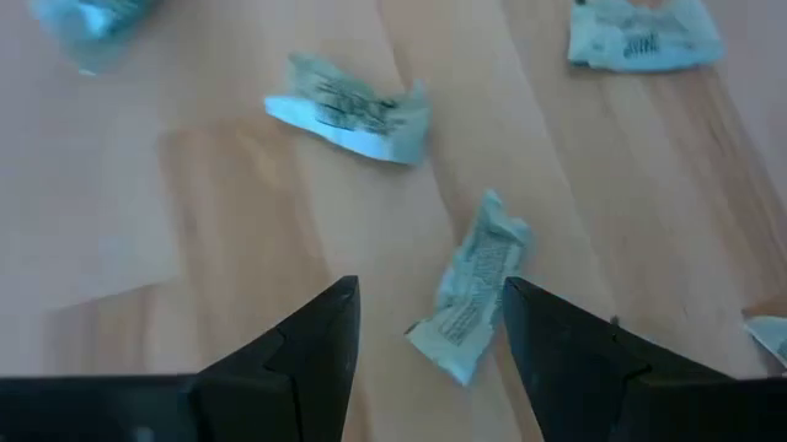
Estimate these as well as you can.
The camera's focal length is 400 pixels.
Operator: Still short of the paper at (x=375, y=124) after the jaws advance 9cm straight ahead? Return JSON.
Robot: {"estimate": false}
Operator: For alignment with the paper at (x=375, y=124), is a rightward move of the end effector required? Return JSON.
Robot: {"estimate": false}
